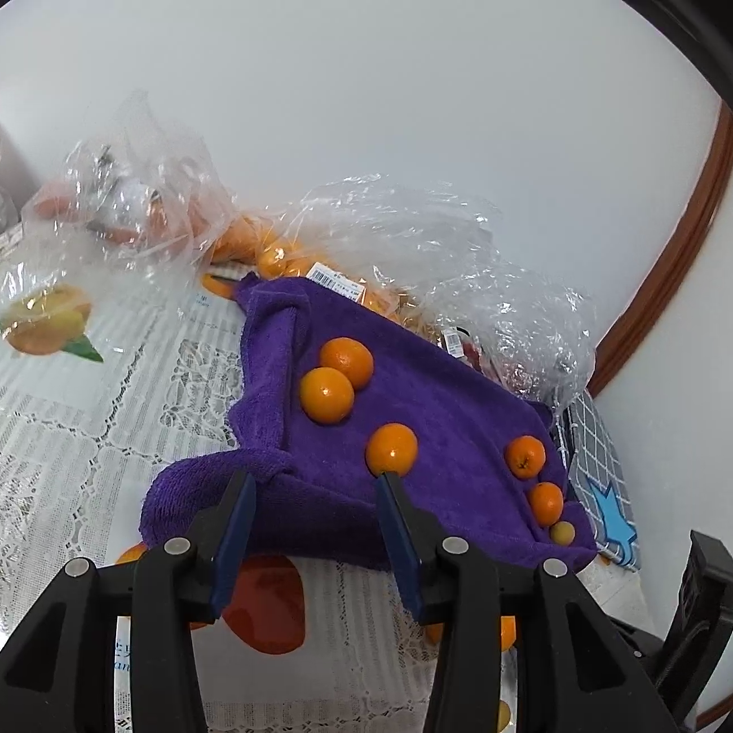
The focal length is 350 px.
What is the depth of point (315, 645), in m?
0.120
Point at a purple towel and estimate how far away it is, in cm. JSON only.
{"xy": [282, 319], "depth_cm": 22.2}
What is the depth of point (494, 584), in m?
0.061
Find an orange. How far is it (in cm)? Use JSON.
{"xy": [326, 393], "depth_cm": 20.2}
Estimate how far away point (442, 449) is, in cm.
26.5
